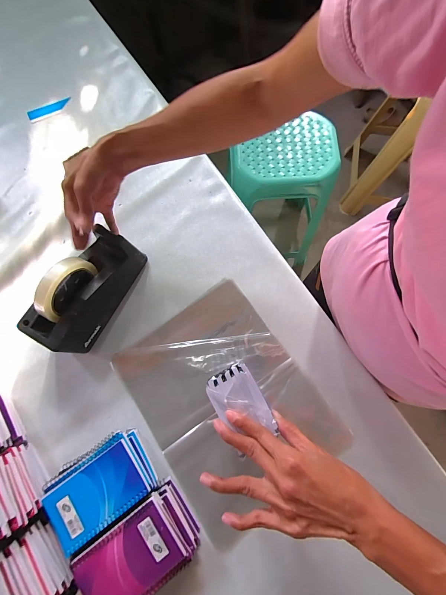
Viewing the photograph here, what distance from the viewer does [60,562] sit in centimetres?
36.8

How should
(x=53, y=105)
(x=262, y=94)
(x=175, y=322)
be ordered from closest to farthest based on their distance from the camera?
(x=262, y=94) < (x=175, y=322) < (x=53, y=105)

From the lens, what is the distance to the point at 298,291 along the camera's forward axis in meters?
0.469

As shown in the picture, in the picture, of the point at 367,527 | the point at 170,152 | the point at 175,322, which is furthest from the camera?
the point at 175,322

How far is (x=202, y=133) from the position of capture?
322 mm

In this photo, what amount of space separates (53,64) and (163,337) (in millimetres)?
694

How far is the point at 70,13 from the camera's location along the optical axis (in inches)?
26.09

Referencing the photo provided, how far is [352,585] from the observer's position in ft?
1.323

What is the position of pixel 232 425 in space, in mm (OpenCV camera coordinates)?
(10, 143, 293)

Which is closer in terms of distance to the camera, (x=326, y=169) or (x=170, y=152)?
(x=170, y=152)

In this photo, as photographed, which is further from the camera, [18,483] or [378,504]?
[18,483]

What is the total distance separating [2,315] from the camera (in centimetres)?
47.5

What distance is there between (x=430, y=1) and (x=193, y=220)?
0.409 m

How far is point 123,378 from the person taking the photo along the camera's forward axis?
0.447 m

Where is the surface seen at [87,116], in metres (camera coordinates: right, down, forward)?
(-0.299, -0.400, 0.579)

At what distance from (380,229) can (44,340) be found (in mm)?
491

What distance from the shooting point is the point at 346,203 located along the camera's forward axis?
141.9 cm

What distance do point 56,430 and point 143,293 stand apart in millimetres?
267

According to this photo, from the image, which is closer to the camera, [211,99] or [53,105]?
[211,99]

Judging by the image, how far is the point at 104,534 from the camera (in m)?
0.359

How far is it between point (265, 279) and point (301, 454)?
0.292m

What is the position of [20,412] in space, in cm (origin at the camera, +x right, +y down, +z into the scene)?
(-34.5, 19.6, 44.6)

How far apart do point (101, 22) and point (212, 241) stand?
0.657m
